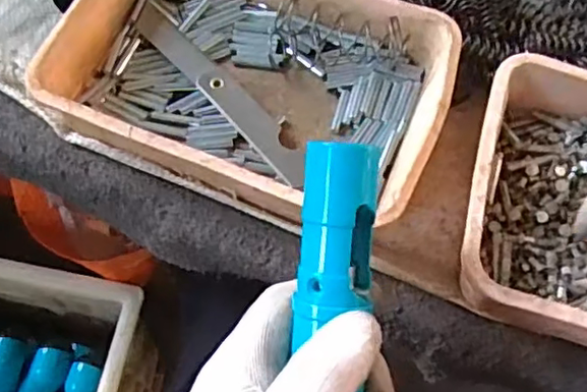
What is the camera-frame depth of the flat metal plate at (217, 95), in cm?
35.8
